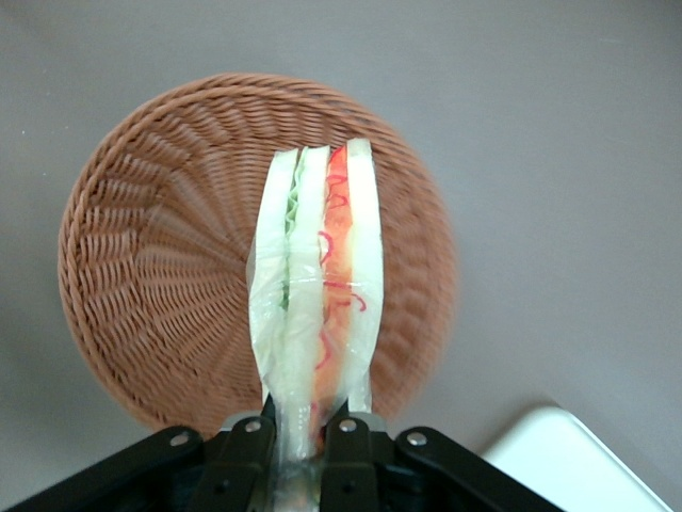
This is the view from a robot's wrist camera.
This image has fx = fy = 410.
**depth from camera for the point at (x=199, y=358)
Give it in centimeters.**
36cm

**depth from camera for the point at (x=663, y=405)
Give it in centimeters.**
38cm

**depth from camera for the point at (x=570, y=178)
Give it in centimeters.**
35cm

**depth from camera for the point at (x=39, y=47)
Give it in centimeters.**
33cm

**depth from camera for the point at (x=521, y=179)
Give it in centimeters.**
35cm

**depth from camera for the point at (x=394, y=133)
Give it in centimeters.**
29cm

